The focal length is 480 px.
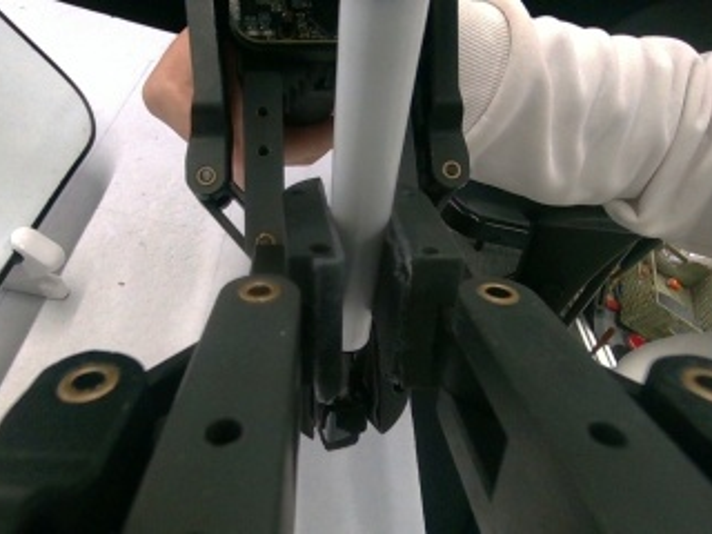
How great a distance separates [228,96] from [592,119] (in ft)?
0.71

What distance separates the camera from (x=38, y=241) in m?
0.20

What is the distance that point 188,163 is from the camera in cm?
12.2

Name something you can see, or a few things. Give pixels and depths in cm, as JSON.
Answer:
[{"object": "small white clip", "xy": [38, 263], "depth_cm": 19.6}]

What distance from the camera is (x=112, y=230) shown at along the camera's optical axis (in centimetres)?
25.9

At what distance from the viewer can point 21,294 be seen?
0.21 m

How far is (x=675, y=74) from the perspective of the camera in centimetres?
27.7

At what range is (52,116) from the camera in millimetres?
237

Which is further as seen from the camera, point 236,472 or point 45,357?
point 45,357

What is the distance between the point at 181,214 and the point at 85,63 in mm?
181

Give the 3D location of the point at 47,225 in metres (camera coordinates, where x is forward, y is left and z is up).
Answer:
(0.245, 0.165, 0.022)

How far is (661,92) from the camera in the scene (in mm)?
272

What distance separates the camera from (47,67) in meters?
0.24

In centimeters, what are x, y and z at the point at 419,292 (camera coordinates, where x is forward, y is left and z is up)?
(8.1, -1.0, -0.4)

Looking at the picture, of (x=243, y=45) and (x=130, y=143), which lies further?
(x=130, y=143)

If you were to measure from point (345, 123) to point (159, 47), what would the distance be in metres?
0.41

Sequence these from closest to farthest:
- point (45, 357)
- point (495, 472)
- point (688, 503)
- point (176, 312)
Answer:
point (688, 503), point (495, 472), point (45, 357), point (176, 312)

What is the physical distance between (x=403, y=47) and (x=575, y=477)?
0.06 metres
